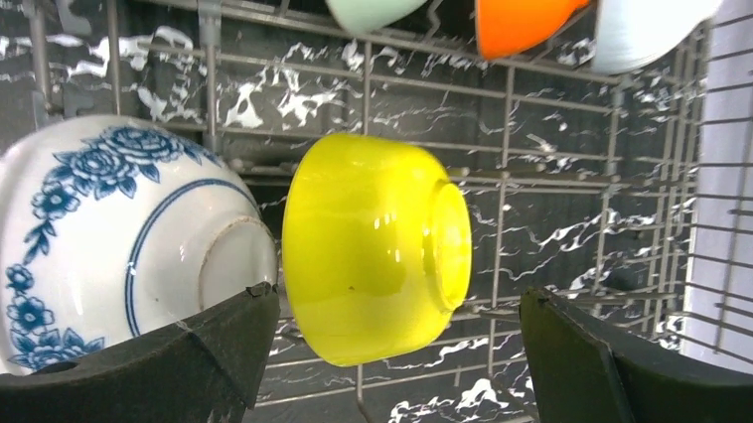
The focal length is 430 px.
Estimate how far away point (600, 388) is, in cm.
8.6
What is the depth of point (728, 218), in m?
0.463
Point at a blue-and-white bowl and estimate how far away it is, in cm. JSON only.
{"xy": [105, 228], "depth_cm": 13.1}
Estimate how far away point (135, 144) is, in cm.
15.0
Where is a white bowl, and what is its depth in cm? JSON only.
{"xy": [643, 25], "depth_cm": 24.6}
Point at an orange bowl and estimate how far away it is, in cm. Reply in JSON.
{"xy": [518, 22], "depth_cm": 23.1}
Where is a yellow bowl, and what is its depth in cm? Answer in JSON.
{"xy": [370, 258], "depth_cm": 16.7}
